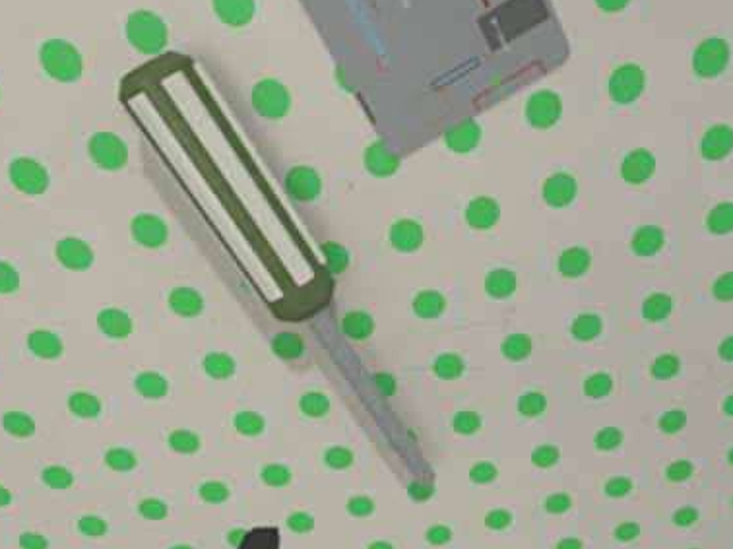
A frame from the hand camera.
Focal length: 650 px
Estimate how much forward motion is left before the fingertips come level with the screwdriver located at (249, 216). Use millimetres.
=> 87 mm
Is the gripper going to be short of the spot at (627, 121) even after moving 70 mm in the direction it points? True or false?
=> True
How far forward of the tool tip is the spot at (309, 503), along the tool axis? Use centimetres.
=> 10 cm
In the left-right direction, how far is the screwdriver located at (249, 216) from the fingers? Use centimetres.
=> 6 cm left
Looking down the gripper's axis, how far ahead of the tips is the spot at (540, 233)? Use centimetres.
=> 11 cm
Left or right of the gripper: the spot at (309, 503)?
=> Left
